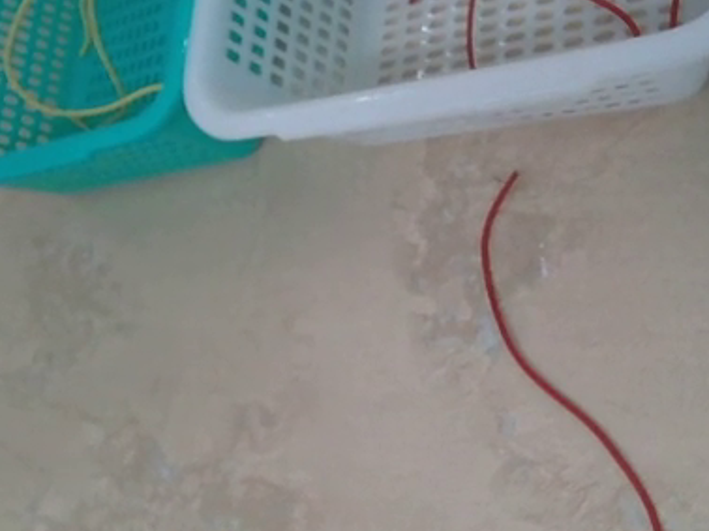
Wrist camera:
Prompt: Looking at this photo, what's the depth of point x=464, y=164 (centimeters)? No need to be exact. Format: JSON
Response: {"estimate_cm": 40}

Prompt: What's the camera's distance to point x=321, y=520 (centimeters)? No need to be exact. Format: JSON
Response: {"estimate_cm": 39}

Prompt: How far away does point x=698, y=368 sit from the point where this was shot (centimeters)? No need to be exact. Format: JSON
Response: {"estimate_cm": 31}

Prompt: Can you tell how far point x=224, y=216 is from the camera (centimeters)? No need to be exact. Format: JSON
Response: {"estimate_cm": 48}

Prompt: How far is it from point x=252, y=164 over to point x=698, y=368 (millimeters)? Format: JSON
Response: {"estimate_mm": 298}

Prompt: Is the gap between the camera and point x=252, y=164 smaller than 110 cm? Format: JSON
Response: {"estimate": true}

